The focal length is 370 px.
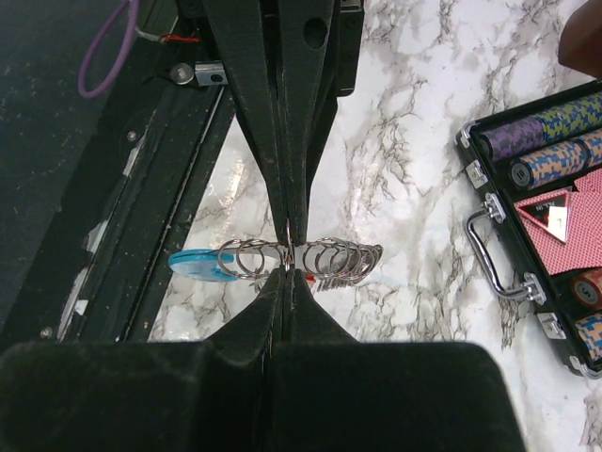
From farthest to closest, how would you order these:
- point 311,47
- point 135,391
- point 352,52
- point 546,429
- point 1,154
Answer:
point 1,154, point 546,429, point 352,52, point 311,47, point 135,391

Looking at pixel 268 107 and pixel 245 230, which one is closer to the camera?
pixel 268 107

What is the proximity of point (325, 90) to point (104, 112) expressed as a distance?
39.9cm

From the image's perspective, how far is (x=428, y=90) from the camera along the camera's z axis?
478mm

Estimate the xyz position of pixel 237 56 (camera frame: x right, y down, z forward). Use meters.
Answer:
(-0.023, -0.059, 0.126)

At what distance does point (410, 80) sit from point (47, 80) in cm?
46.4

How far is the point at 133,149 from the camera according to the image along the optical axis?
443mm

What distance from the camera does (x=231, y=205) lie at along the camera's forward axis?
1.425 feet

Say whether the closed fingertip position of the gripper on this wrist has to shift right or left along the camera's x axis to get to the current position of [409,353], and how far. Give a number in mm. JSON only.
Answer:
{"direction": "right", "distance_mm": 16}

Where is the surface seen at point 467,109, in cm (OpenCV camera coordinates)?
(21.2, -15.3, 47.3)

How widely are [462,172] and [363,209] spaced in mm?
134

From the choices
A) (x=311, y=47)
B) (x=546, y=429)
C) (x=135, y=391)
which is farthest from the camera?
(x=546, y=429)

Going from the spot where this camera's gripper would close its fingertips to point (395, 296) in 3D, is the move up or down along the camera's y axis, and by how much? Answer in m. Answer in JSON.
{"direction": "down", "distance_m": 0.057}

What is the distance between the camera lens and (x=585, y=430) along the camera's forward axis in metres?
0.391

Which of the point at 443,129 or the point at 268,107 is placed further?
the point at 443,129

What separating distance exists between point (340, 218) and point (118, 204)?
0.856 ft

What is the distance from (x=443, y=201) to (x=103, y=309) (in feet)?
1.342

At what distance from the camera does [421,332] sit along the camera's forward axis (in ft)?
1.340

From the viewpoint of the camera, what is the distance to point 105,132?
17.61 inches

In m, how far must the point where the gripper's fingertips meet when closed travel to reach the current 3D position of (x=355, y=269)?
0.062

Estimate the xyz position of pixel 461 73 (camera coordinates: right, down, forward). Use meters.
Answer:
(0.209, -0.204, 0.485)

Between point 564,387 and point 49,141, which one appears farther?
point 49,141

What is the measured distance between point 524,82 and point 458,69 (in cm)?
8.9

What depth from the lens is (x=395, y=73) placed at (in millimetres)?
482

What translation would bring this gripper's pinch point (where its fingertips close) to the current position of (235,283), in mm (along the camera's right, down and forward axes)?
(-70, 43, 265)

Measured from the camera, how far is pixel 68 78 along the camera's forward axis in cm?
46.2

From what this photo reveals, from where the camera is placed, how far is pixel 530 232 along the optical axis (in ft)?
1.372
